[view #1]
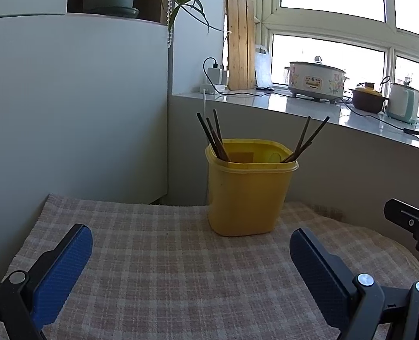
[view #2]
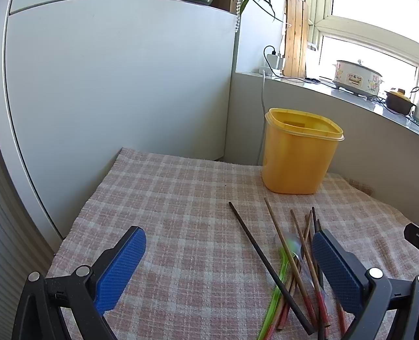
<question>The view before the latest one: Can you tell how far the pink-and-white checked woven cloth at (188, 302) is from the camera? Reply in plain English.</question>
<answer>I'd say 0.269m.</answer>
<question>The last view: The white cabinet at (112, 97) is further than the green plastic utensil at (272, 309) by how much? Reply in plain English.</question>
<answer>It's 0.272m farther away.</answer>
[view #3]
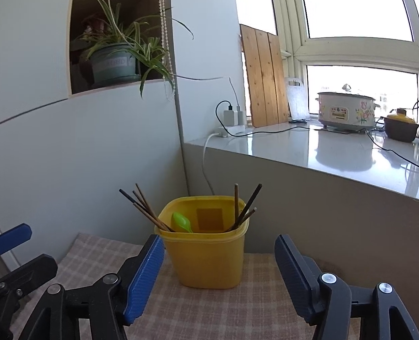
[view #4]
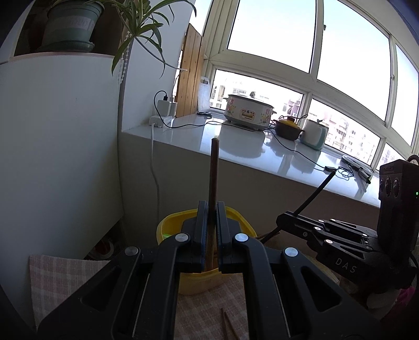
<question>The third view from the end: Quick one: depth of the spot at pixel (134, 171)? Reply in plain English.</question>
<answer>About 0.401m from the camera.</answer>
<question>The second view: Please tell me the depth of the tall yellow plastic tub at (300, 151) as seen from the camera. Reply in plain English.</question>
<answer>The depth is 0.307m.</answer>
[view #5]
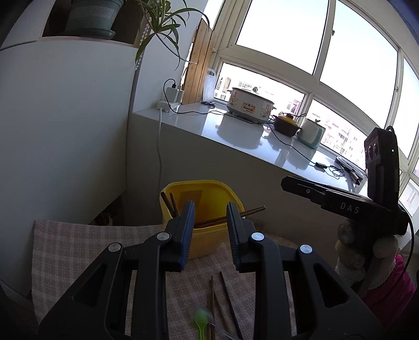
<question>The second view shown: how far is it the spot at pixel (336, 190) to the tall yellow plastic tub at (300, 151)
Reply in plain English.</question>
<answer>About 0.157m, straight-line.</answer>
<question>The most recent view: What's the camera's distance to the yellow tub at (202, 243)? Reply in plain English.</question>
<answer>It's roughly 0.259m from the lens.</answer>
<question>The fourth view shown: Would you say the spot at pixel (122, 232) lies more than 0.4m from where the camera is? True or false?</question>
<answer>true</answer>
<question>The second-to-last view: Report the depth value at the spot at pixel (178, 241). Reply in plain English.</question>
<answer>I'd say 0.075m.</answer>
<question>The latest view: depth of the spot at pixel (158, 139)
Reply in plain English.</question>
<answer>0.424m from the camera.</answer>
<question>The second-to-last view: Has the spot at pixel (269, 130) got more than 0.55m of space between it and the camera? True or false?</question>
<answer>true</answer>
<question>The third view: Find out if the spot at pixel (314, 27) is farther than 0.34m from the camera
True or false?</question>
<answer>true</answer>
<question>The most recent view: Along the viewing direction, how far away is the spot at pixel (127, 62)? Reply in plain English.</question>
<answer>Roughly 0.326m from the viewpoint.</answer>
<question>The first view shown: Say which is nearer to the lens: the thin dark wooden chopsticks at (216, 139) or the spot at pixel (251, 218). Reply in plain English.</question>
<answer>It looks like the thin dark wooden chopsticks at (216, 139) is nearer.</answer>
